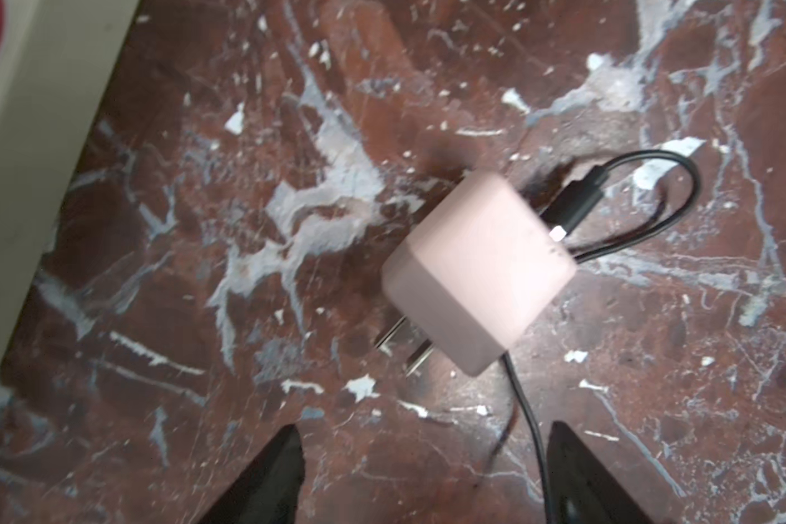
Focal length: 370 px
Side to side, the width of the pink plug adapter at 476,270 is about 4.3 centimeters.
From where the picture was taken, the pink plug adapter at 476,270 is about 10.8 centimeters away.
